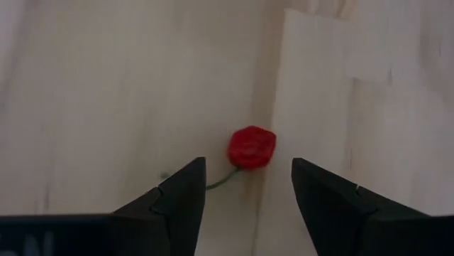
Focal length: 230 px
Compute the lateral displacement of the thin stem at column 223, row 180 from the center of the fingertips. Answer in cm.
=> 1.3 cm left
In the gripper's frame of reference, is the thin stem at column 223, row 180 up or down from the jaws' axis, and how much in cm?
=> 1.4 cm down
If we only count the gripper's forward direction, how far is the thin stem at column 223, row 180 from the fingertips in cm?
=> about 1.3 cm
